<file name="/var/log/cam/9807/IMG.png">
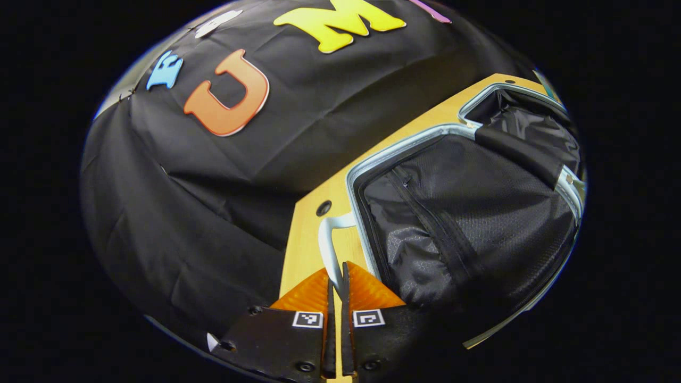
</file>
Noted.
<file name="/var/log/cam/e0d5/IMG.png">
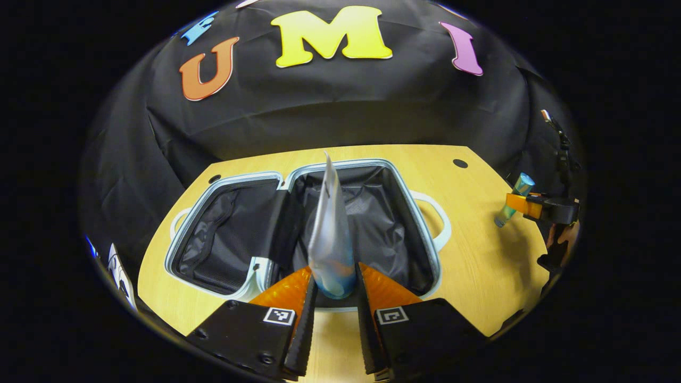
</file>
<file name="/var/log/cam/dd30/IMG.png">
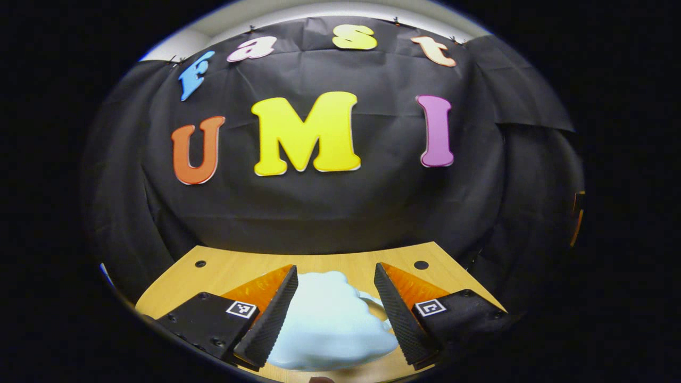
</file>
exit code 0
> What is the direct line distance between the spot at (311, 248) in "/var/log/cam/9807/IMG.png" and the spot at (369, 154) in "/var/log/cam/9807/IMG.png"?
32 cm.
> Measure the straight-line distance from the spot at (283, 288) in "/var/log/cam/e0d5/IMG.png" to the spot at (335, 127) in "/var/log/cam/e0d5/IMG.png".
49 cm.
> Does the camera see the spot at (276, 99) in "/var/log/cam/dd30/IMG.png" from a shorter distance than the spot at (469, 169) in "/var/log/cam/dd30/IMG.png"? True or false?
True.
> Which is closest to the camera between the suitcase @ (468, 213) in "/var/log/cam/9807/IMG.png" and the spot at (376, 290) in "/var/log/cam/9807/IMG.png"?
The spot at (376, 290) in "/var/log/cam/9807/IMG.png".
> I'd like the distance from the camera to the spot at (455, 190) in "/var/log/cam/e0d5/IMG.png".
33 cm.
